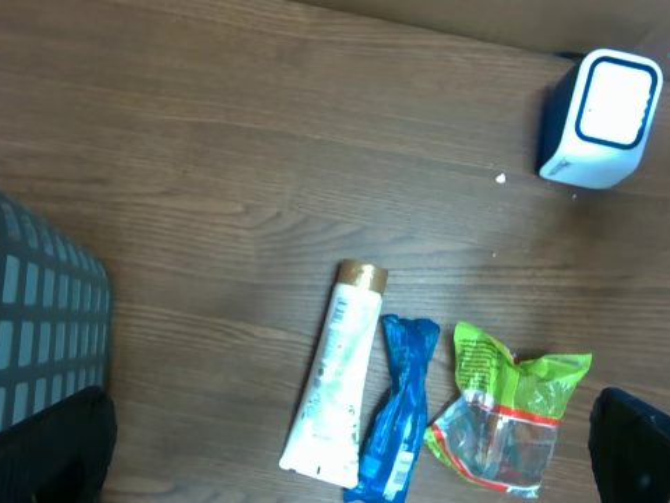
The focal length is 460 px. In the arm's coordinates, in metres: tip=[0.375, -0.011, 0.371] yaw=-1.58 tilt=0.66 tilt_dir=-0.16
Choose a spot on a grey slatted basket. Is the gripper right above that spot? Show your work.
Grey slatted basket: at (3, 288)
Where the gripper would land: (301, 355)
Error right in the image ≈ -0.168 m
Error up in the image ≈ 0.040 m
Image right, in the arm's axes = (cos(yaw), sin(yaw)) = (cos(-1.58), sin(-1.58)) = (-0.009, -1.000)
Image up, in the arm's axes = (-sin(yaw), cos(yaw)) = (1.000, -0.009)
Move = error right × image right + error up × image up = -0.168 × (-0.009, -1.000) + 0.040 × (1.000, -0.009) = (0.042, 0.168) m
New position = tip + move = (0.375, -0.011) + (0.042, 0.168) = (0.417, 0.157) m
Length of the move = √(0.042² + 0.168²) = 0.173 m
Lined up (within 0.02 m)? 0.173 ≥ 0.02, so no
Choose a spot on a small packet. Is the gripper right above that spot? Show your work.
Small packet: at (490, 438)
Where the gripper would land: (301, 355)
Error right in the image ≈ 0.176 m
Error up in the image ≈ -0.072 m
Image right, in the arm's axes = (cos(yaw), sin(yaw)) = (cos(-1.58), sin(-1.58)) = (-0.009, -1.000)
Image up, in the arm's axes = (-sin(yaw), cos(yaw)) = (1.000, -0.009)
Move = error right × image right + error up × image up = 0.176 × (-0.009, -1.000) + (-0.072) × (1.000, -0.009) = (-0.074, -0.175) m
New position = tip + move = (0.375, -0.011) + (-0.074, -0.175) = (0.301, -0.186) m
Length of the move = √((-0.074)² + (-0.175)²) = 0.190 m
Lined up (within 0.02 m)? 0.190 ≥ 0.02, so no
